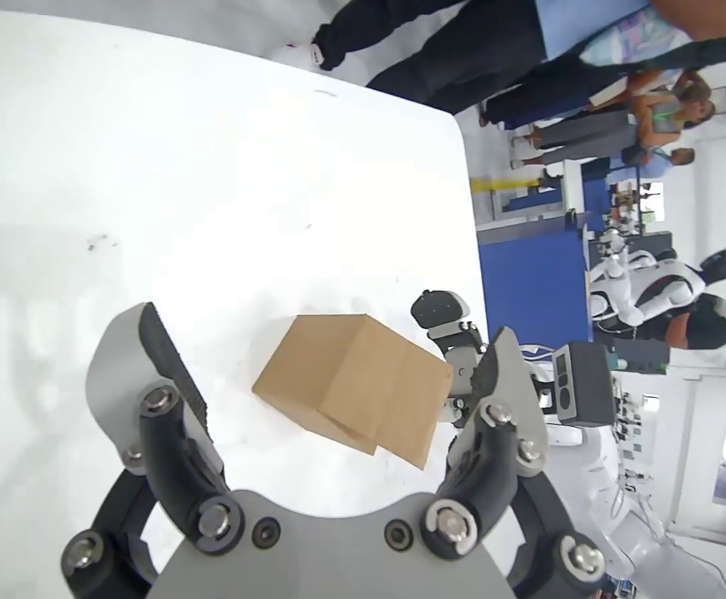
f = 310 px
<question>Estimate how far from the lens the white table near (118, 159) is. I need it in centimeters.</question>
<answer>18.0 cm</answer>
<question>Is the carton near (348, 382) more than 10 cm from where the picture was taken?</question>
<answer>Yes</answer>
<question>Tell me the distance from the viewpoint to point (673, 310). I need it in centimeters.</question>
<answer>201.2 cm</answer>
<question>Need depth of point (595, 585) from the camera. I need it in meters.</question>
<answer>0.058 m</answer>
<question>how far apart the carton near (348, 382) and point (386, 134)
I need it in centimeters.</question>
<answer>33.7 cm</answer>
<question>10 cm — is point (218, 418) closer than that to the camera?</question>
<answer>No</answer>
